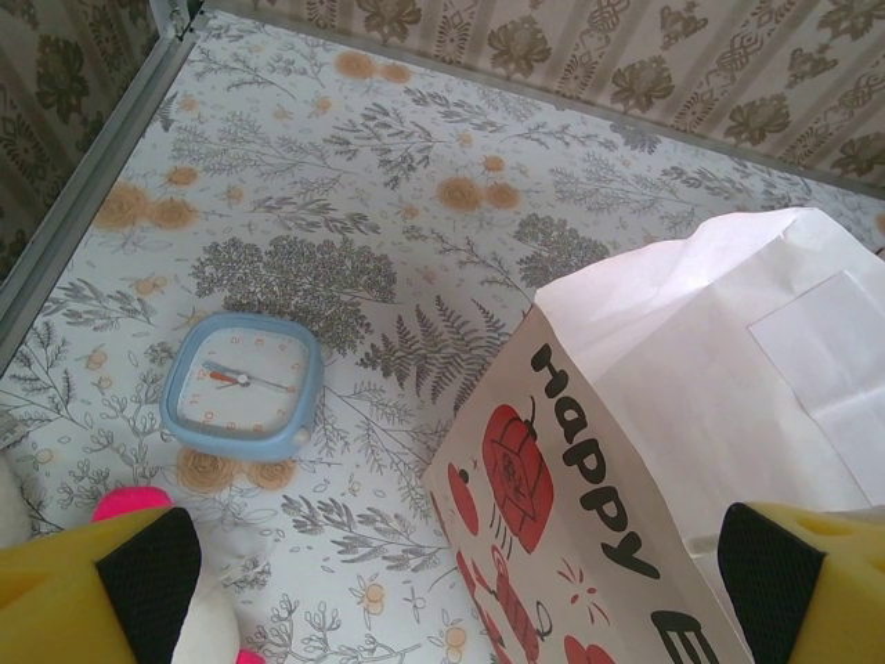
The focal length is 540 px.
(1) If I widen the canvas only on the side opposite where the blue clock lies relative to the gripper, do I extend the right or left edge?
Solution: right
(2) If the gripper pushed the blue clock sideways away from itself, which way would the blue clock slide, left or right, from the camera's view?
Solution: left
(3) For the slowest grab of the paper bag at column 683, row 379, should the gripper parked at the right or left edge of the picture be used?
Solution: left
(4) If the paper bag at column 683, row 379 must end up exactly halfway across the photo, which way does it travel, right or left?
Solution: left
